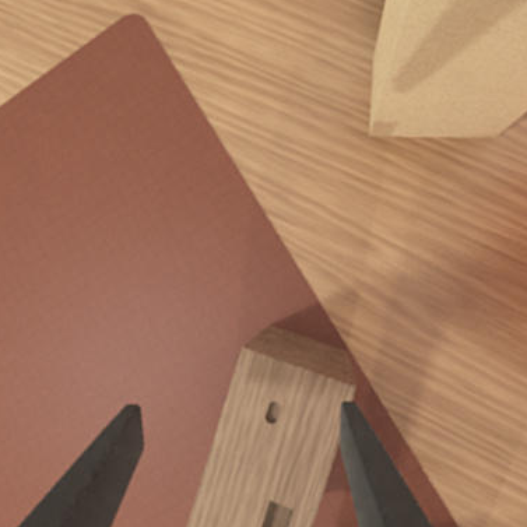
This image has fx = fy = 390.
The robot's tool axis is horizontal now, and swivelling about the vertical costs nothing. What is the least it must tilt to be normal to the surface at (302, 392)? 90 deg.
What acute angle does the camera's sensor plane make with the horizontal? 10 deg.
